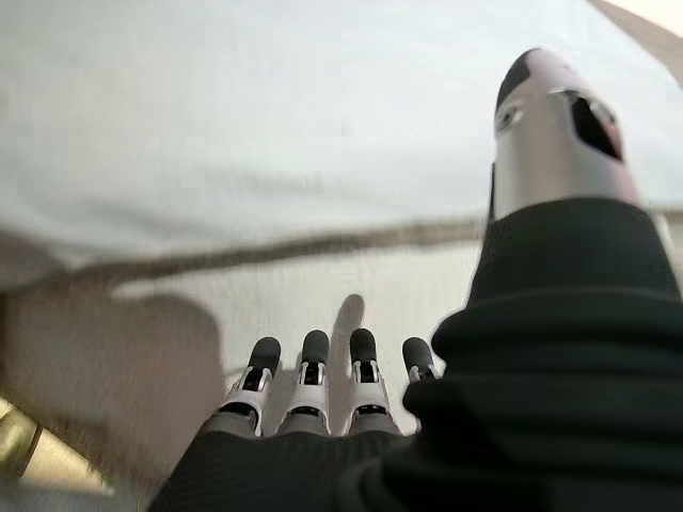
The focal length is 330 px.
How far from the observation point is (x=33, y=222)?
0.208 m

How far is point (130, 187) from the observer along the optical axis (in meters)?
0.206

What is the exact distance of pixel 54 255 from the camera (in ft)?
0.704

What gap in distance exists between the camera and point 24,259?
216 millimetres

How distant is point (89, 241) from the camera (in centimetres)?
21.3

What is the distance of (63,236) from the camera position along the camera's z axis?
0.693ft
